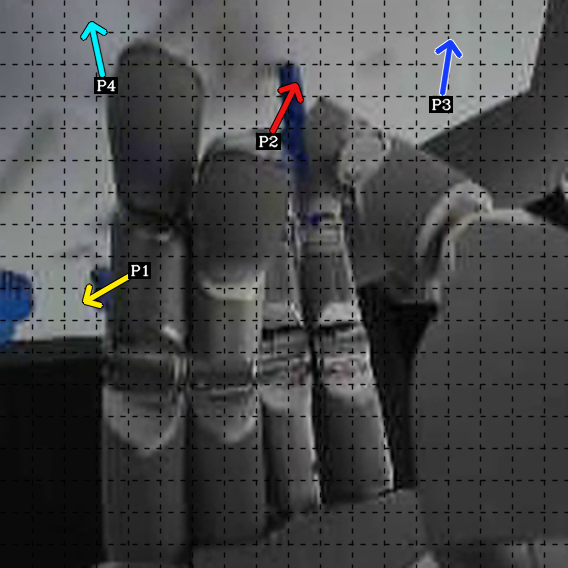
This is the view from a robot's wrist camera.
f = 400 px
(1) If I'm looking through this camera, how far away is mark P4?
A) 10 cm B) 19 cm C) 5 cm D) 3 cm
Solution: A) 10 cm
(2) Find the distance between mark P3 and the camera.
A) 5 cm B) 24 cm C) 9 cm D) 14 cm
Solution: D) 14 cm
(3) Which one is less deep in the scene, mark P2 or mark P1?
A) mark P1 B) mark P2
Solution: B) mark P2
